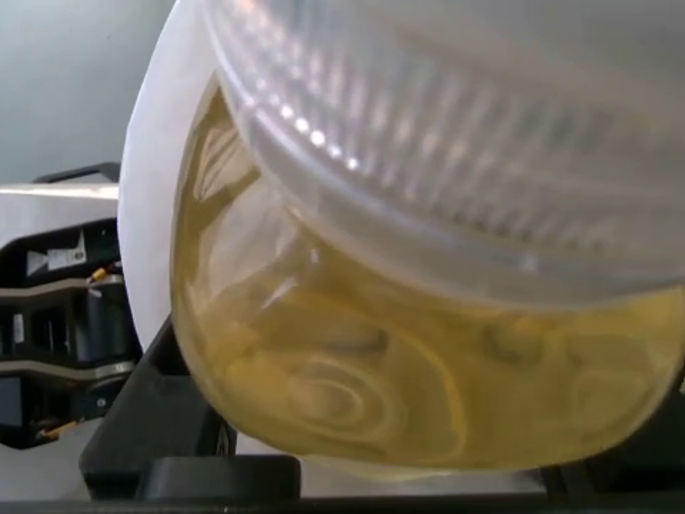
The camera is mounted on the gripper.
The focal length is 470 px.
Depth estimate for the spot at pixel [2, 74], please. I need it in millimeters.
1033 millimeters

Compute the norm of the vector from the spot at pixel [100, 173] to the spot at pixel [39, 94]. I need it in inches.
18.6 inches

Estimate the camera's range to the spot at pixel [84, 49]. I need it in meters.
1.085 meters

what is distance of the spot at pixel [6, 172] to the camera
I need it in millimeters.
946 millimeters

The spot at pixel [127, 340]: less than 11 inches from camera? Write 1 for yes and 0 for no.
0

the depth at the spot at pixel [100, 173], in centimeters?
73.5 centimeters

